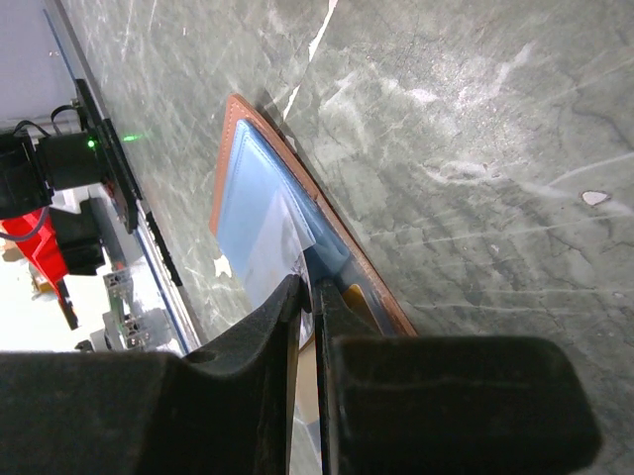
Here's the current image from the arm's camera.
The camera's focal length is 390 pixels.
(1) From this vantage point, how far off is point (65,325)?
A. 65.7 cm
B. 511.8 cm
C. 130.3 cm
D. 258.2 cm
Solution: D
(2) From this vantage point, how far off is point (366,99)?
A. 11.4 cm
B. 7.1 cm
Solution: A
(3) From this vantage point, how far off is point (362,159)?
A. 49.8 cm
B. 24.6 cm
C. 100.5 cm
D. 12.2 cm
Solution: D
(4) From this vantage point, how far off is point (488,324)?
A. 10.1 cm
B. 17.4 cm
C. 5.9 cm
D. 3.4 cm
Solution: A
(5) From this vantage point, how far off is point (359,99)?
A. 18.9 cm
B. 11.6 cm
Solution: B
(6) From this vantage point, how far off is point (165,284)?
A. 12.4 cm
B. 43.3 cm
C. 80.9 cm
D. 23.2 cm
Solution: B
